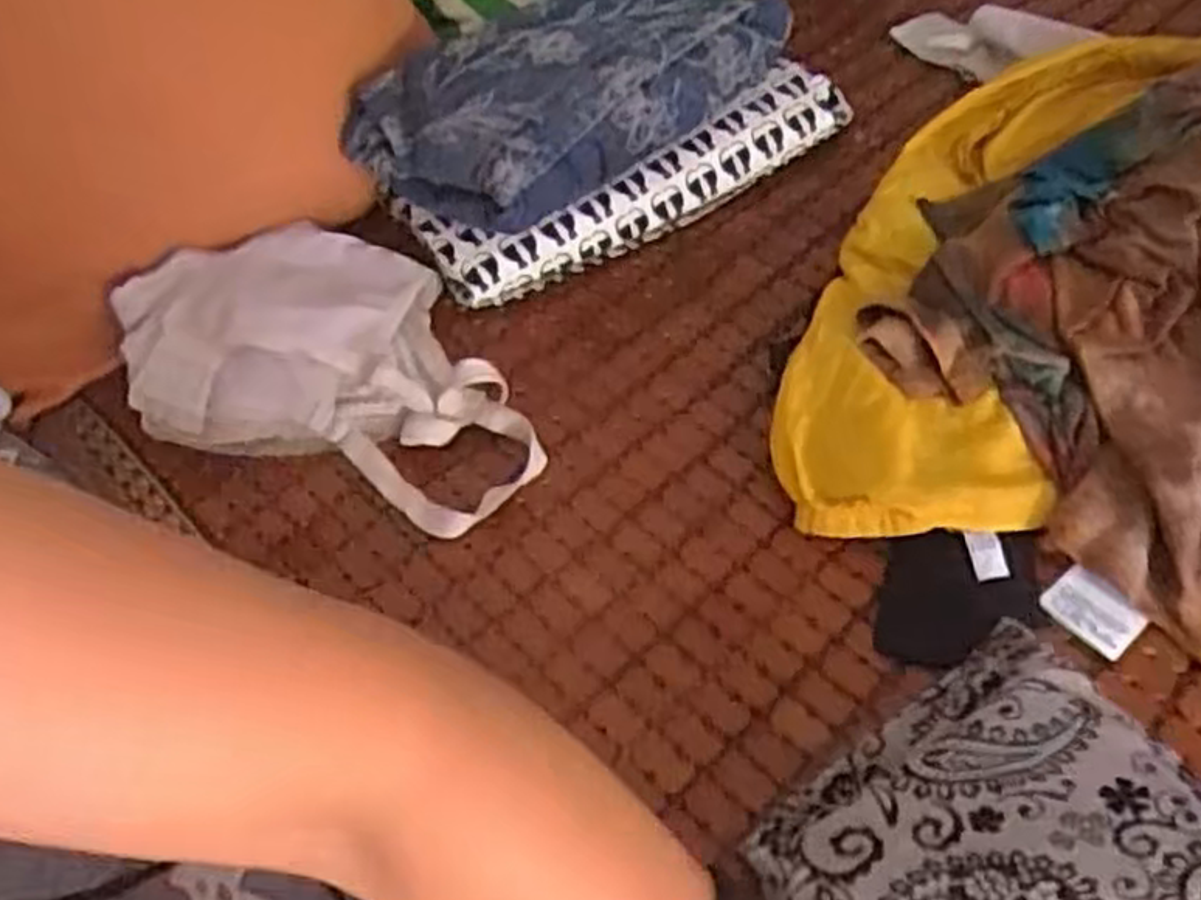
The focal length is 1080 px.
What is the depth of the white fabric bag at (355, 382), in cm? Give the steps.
Edges: (109, 299), (547, 456)
True size ≈ 26.9 cm
Size in the image = √((547 − 109)² + (456 − 299)²) = 465 px
Distance from the camera = focal length × true size ÷ size in the image = 1080 × 26.9 ÷ 465 = 62.5 cm
